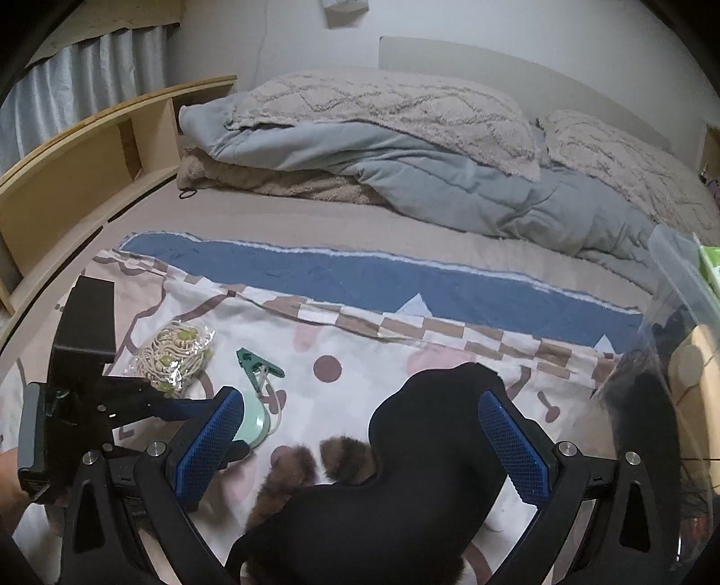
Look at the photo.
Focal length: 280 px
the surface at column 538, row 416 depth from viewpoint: 0.20 m
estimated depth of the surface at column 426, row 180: 0.43 m
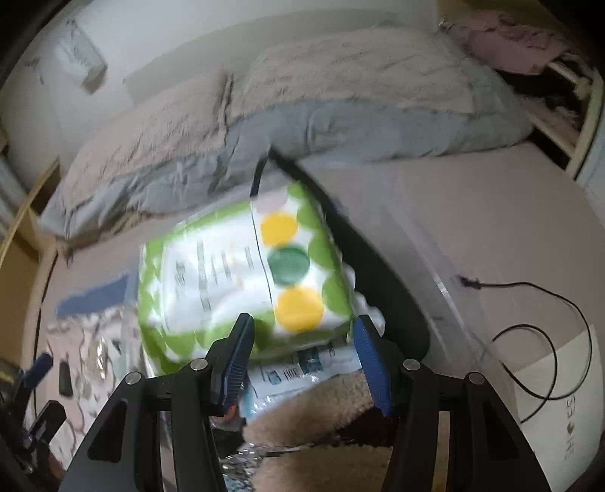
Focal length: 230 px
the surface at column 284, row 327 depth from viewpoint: 0.12 m
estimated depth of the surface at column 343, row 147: 0.53 m
